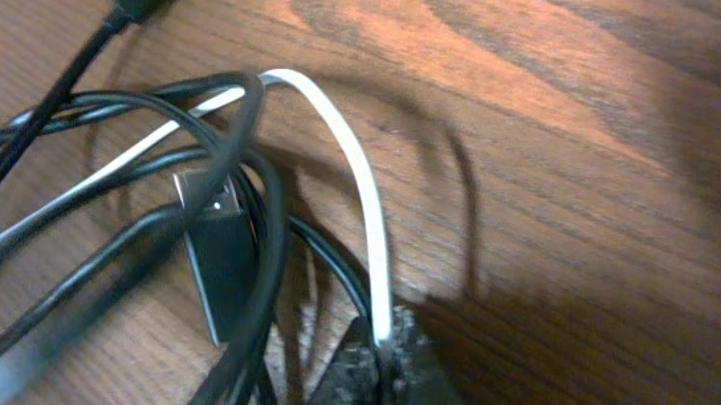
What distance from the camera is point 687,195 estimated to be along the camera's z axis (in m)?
0.09

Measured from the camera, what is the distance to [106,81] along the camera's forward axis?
0.15 metres

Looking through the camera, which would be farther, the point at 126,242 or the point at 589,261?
the point at 126,242

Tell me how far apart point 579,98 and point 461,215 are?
38 millimetres

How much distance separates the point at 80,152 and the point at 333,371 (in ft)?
0.41

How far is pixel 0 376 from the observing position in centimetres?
13.7

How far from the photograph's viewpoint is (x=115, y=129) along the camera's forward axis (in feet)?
0.47

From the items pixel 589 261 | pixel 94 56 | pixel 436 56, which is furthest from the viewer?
pixel 94 56

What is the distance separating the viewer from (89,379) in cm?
12.6

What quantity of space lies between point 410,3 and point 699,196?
0.274 ft

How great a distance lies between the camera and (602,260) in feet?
0.29

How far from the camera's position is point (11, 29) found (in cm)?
17.2

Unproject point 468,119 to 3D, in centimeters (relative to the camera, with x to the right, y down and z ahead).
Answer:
(2.7, -2.0, 10.5)

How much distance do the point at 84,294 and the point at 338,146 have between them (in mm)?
92

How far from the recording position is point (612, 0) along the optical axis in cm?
9.9

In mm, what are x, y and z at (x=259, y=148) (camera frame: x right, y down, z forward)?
(-29, -15, 123)

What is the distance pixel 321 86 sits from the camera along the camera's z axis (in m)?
0.12

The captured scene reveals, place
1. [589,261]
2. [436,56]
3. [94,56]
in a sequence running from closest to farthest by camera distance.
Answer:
[589,261] < [436,56] < [94,56]

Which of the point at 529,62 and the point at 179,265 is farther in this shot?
the point at 179,265

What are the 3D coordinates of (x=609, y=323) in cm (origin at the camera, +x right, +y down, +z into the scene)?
(5.1, 2.5, 8.7)

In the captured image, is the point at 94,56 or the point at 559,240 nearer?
the point at 559,240

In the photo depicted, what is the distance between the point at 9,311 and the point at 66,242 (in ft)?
0.10

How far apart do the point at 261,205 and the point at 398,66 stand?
5.1 cm
